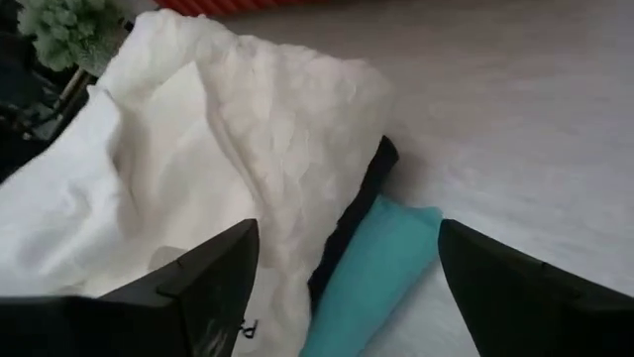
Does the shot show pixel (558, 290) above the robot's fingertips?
nope
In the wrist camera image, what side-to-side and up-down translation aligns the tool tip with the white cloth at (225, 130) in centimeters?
left 5.4, up 2.5
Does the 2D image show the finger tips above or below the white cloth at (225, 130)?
below
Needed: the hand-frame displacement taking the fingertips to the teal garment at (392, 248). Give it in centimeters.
right 2.9, down 3.8, forward 5.0
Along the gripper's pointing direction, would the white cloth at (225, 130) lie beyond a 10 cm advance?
nope
